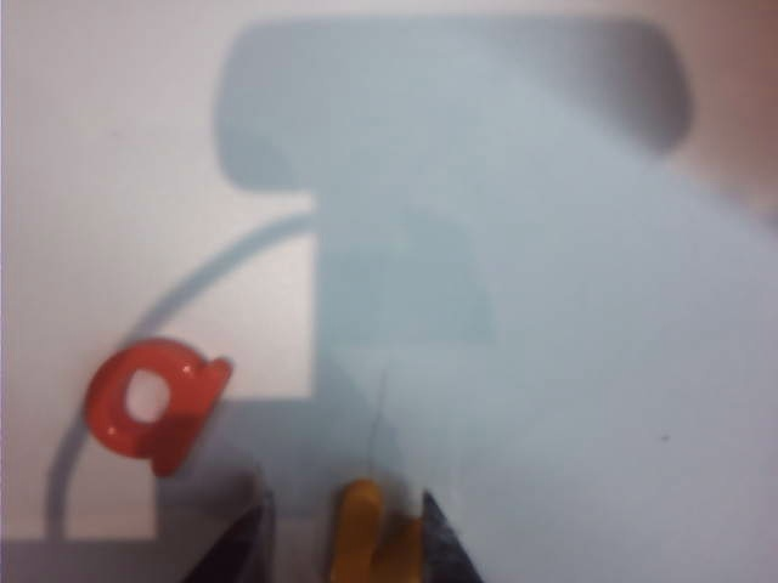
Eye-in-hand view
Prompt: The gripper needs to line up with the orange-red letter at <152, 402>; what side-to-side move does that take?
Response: 3.8 cm left

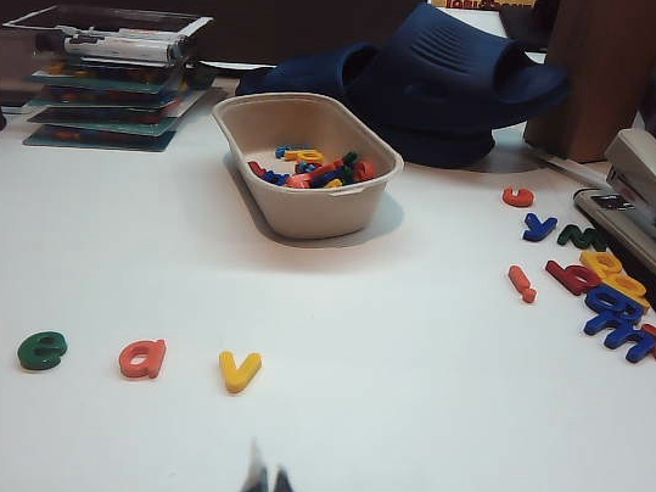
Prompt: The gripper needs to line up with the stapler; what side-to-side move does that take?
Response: 22.7 cm right

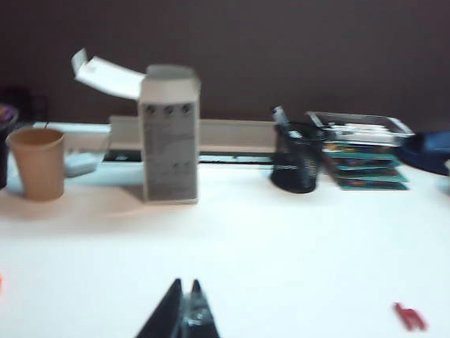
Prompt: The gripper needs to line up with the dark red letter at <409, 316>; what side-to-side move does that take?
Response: 20.4 cm right

